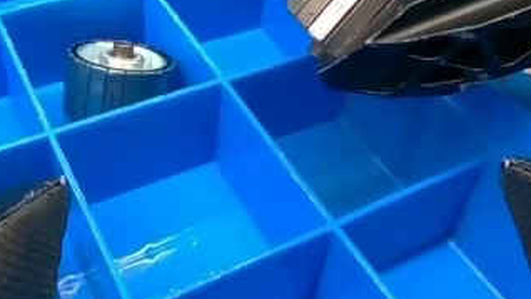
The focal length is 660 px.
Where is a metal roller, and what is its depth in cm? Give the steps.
Position in the image: (114, 74)
Edge pixels: (66, 85), (167, 55)
Size in pixels = √((167 - 66)² + (85 - 55)²) = 105 px
Real size ≈ 3.4 cm
Distance from the camera = focal length · real size / size in pixels = 660 · 3.4 / 105 = 21.4 cm
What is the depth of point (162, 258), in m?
0.187
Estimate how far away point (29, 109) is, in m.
0.188
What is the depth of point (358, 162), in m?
0.217
